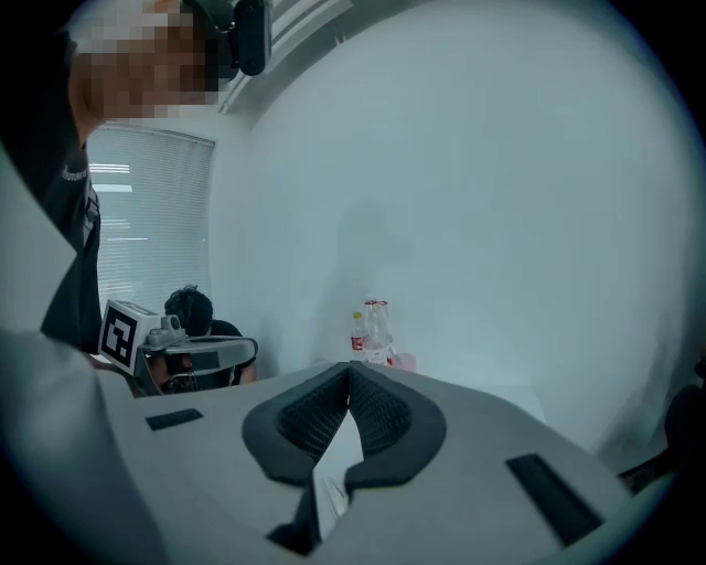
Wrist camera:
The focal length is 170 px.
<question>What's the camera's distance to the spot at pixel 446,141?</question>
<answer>36.3 centimetres</answer>
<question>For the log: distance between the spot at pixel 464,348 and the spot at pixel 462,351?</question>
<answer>1.2 centimetres</answer>
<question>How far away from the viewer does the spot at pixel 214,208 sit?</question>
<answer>92.4 centimetres</answer>
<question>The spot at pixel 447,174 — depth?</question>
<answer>38.1 centimetres</answer>
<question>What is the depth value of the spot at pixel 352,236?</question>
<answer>57.0 centimetres</answer>
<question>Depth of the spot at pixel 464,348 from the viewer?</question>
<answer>39.6 centimetres</answer>
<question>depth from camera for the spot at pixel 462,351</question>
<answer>39.9 centimetres</answer>
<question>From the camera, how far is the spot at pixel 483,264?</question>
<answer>35.9 centimetres</answer>
